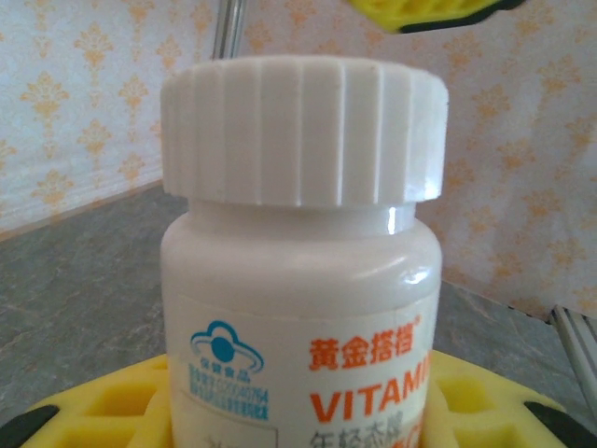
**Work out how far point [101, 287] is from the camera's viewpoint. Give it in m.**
0.411

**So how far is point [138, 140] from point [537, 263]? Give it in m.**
0.717

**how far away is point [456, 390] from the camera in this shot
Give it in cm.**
7.2

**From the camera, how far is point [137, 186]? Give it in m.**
0.646

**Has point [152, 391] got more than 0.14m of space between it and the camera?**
nope

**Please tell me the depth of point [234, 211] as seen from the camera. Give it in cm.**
5.4

